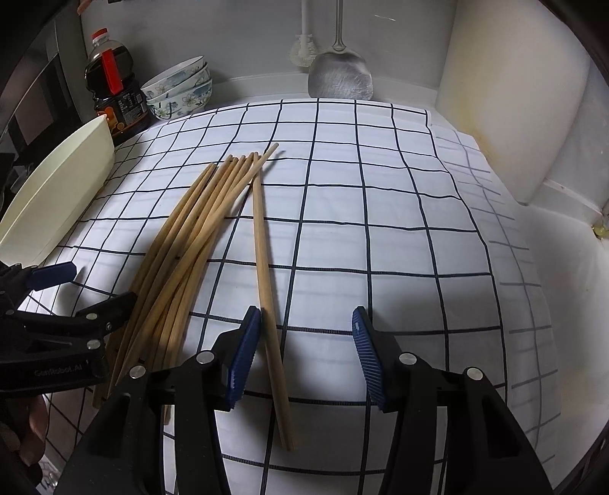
- Could you estimate how far the single chopstick is from the camera in centimeters? Answer in a sentence.
- The single chopstick sits about 13.5 cm away.
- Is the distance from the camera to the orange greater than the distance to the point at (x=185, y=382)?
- I don't see the orange anywhere in the frame.
- Can you tell if the point at (x=234, y=134) is closer to the camera than the point at (x=393, y=340)?
- No
